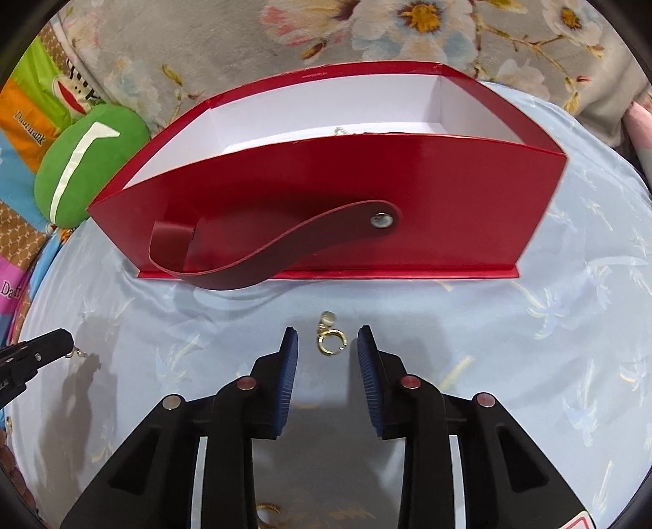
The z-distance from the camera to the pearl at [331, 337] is 13.7 cm.
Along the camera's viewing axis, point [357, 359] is 12.8 cm out.
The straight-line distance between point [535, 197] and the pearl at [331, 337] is 13.4 cm.
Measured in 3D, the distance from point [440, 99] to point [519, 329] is 28.5 cm.
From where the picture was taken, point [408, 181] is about 10.0 cm away.
